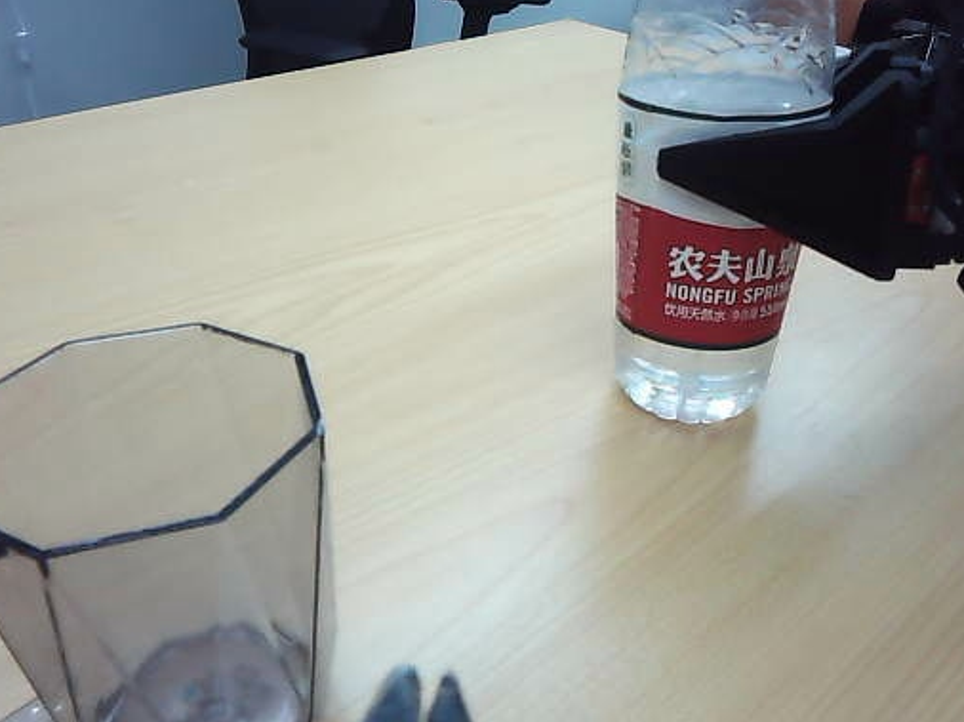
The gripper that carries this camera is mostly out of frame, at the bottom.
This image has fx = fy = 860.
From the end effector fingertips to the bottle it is 24 centimeters.
